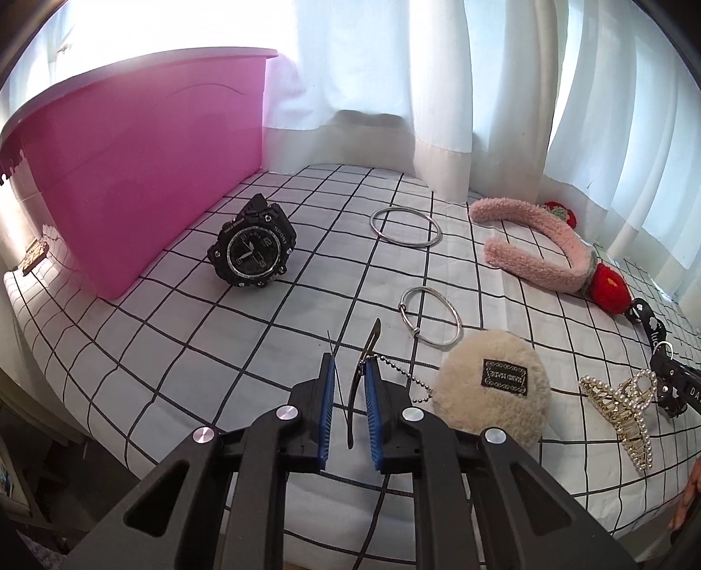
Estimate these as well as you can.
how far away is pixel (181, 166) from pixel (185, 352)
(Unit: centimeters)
18.0 cm
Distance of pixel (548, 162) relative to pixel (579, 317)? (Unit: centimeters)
20.6 cm
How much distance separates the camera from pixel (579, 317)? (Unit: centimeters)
19.0 cm
